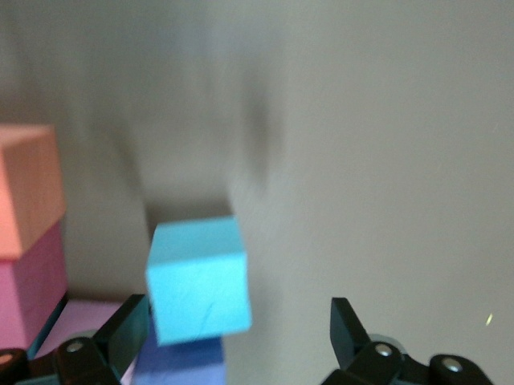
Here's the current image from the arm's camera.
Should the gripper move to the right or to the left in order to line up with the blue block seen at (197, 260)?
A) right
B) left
B) left
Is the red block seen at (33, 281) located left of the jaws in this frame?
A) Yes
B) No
A) Yes
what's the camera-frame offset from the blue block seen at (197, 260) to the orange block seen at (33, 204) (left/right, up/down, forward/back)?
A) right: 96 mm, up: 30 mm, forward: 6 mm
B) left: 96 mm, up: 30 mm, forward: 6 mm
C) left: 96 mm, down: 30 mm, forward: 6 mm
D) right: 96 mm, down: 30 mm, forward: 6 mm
B) left: 96 mm, up: 30 mm, forward: 6 mm
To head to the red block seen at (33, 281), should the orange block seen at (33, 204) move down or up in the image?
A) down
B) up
A) down
